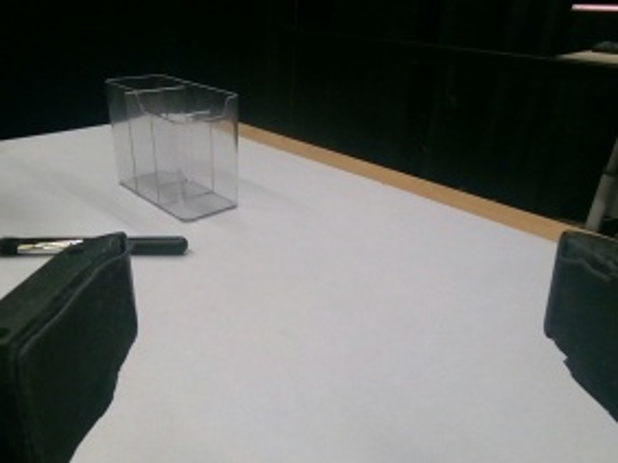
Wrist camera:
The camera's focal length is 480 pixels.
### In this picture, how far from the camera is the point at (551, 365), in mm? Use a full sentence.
The picture puts the point at (551, 365) at a depth of 264 millimetres.

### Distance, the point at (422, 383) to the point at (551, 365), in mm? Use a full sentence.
The estimated distance from the point at (551, 365) to the point at (422, 383) is 77 millimetres.

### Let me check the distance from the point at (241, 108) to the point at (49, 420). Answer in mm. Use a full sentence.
Going straight from the point at (241, 108) to the point at (49, 420) covers 1571 millimetres.

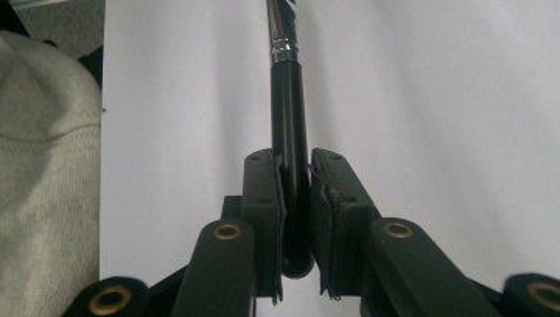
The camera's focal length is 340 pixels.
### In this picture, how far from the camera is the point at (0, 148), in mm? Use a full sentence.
The picture puts the point at (0, 148) at a depth of 200 millimetres.

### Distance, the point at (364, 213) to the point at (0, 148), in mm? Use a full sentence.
The estimated distance from the point at (0, 148) to the point at (364, 213) is 229 millimetres.

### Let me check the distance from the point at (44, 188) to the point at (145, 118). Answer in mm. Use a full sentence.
Going straight from the point at (44, 188) to the point at (145, 118) covers 76 millimetres.

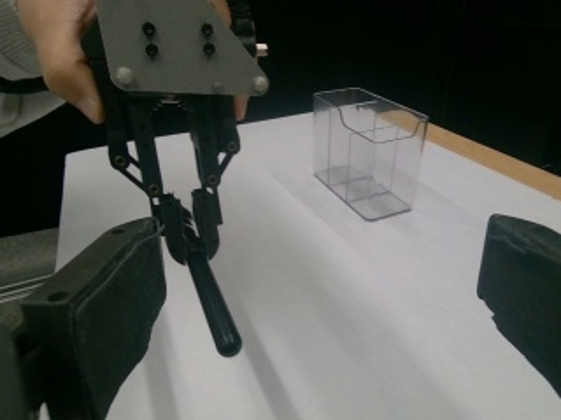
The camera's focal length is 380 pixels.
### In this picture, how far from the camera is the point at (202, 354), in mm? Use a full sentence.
The picture puts the point at (202, 354) at a depth of 256 millimetres.

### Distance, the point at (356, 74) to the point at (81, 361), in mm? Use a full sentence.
The estimated distance from the point at (81, 361) to the point at (356, 74) is 1444 millimetres.

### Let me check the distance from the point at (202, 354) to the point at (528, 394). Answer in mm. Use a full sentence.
Going straight from the point at (202, 354) to the point at (528, 394) covers 204 millimetres.

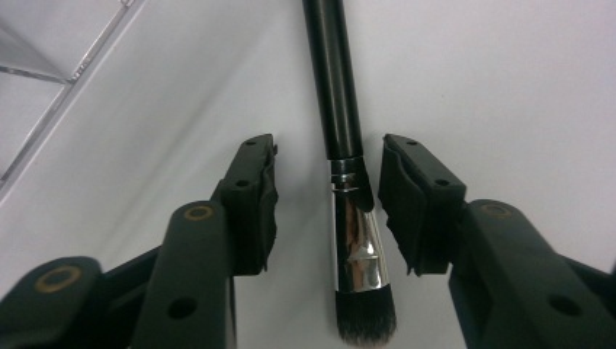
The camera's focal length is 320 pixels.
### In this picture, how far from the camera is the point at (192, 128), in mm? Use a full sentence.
The picture puts the point at (192, 128) at a depth of 106 millimetres.

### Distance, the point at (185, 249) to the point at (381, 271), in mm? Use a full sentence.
The estimated distance from the point at (381, 271) to the point at (185, 249) is 69 millimetres.

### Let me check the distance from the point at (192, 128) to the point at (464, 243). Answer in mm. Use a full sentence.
Going straight from the point at (192, 128) to the point at (464, 243) covers 87 millimetres.

